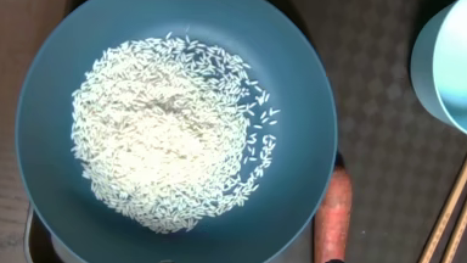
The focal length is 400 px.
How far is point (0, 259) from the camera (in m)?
0.281
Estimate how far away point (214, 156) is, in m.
0.303
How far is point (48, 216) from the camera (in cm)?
24.7
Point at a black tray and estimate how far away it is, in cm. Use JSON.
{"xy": [360, 4], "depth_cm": 31.6}
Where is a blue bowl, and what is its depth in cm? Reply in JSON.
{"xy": [195, 6], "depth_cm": 26.7}
